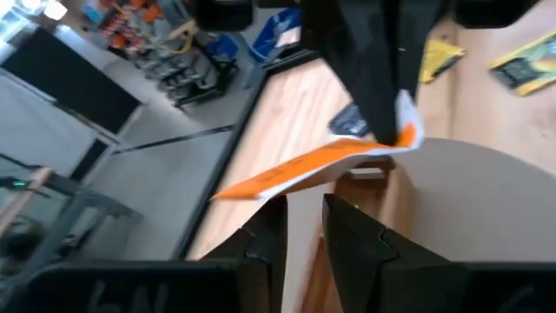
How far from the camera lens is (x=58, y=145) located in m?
3.600

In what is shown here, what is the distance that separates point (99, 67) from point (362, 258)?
15.933 feet

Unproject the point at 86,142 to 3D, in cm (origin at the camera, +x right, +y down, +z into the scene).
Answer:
(-265.9, -23.1, 382.3)

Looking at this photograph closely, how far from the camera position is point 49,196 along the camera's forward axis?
2207 mm

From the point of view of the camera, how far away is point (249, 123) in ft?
2.017

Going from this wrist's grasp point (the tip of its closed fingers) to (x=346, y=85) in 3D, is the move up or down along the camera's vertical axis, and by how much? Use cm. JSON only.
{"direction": "up", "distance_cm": 5.4}

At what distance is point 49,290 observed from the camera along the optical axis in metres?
0.035

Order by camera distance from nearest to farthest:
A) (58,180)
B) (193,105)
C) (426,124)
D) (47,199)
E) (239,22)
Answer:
1. (239,22)
2. (426,124)
3. (58,180)
4. (47,199)
5. (193,105)

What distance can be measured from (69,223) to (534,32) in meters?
2.788

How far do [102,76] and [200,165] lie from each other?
8.796 ft

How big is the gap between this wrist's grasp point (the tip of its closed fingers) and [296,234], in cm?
27.2

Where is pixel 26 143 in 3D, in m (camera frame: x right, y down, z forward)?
(-3.084, -0.194, 3.381)

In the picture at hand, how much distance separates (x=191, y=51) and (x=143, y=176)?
141.5cm

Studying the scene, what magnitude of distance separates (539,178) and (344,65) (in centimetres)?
23.7

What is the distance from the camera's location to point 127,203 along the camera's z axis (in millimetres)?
2901

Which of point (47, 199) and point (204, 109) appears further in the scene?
point (204, 109)

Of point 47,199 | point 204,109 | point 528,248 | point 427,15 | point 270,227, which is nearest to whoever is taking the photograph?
point 270,227

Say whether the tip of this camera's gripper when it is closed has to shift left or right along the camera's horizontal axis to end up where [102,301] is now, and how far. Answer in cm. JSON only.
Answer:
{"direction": "left", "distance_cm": 3.3}

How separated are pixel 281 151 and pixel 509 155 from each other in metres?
0.313

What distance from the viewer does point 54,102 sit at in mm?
3578

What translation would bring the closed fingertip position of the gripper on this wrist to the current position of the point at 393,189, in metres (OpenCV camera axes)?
(0.100, 0.010, 0.161)

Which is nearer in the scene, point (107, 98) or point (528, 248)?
point (528, 248)

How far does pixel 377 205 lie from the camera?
31.5 centimetres

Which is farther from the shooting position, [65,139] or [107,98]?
[107,98]

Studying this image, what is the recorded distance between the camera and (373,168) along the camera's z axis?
30.0 centimetres

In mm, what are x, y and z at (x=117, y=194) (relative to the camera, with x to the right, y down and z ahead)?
(-1859, 403, 3194)

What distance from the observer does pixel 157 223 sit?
7.531ft
